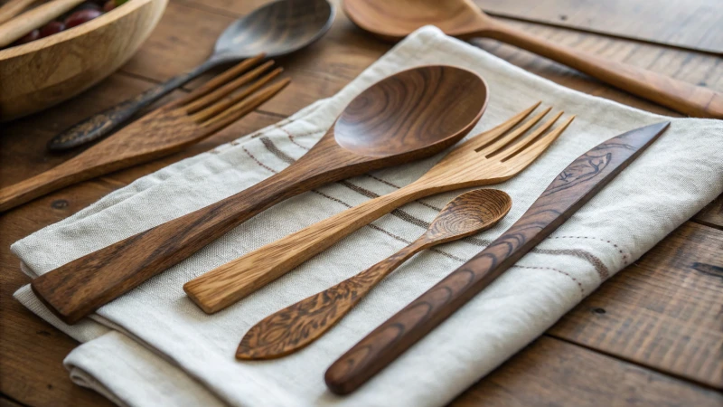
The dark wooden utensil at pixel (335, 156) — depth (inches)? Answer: 19.1 inches.
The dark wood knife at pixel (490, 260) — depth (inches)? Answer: 16.3 inches.
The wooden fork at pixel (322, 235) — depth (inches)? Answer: 17.3 inches.
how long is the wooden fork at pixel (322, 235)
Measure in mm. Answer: 185 millimeters.
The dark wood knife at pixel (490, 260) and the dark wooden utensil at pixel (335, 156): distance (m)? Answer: 0.105 meters.
